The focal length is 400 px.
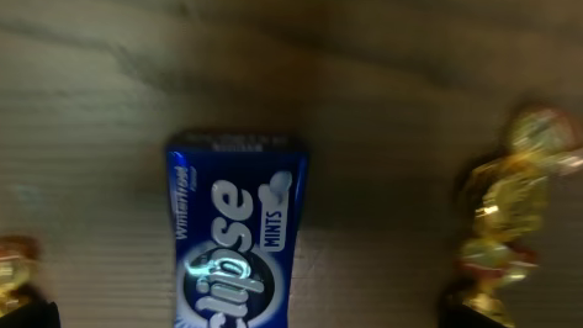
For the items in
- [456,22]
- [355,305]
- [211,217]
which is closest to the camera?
[211,217]

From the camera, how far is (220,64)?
122 millimetres

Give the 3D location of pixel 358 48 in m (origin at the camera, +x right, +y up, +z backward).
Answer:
(0.020, 0.035, -0.126)

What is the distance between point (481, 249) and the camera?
139 millimetres

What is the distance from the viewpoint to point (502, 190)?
129 millimetres

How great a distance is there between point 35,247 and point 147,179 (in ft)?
0.154

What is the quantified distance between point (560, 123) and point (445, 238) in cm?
4.9

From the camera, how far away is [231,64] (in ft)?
0.403

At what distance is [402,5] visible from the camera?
125mm

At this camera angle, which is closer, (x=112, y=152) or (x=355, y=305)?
(x=112, y=152)

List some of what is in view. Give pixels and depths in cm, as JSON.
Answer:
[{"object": "blue mint pack", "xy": [237, 257], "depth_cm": 11.2}, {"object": "single gold-wrapped candy", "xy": [0, 278], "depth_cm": 12.2}]

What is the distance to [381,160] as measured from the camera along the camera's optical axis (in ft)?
0.447

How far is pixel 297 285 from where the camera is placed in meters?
0.144

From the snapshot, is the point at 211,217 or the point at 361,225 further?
the point at 361,225

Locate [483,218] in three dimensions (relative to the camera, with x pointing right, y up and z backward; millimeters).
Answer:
(60, -17, -132)

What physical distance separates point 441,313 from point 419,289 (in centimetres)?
1.5

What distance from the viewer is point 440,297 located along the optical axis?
0.152m
